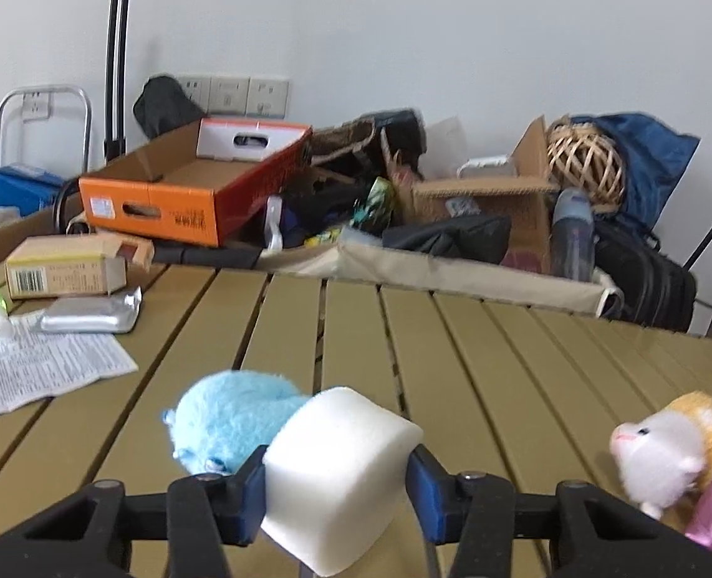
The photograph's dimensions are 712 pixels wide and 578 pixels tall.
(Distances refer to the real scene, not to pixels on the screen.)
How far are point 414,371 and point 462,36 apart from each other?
2.875ft

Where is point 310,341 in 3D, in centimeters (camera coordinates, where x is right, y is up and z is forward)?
(-3.8, -4.3, 38.6)

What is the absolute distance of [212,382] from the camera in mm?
241

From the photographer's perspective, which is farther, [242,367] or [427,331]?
[427,331]

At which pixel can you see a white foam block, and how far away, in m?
(339, 479), 0.117 m

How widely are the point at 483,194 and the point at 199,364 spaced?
47.7cm

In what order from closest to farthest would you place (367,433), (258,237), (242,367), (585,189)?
(367,433), (242,367), (258,237), (585,189)

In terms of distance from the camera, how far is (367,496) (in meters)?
0.12

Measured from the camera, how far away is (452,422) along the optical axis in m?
0.30

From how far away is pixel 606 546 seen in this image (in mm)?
62

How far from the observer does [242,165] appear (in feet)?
2.63

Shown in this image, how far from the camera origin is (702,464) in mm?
209

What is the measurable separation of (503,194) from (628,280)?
0.22 metres

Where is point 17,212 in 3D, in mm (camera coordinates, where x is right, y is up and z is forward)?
(-697, 181, 772)

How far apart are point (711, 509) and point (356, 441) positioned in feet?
0.76

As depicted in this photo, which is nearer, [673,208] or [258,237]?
[258,237]

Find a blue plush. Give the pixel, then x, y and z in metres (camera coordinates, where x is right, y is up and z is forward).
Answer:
(227, 423), at (-0.062, -0.065, 0.214)

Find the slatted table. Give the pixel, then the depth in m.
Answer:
[502, 361], 0.396 m

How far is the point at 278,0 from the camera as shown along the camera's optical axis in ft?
2.90

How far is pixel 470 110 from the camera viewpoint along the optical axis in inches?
38.83
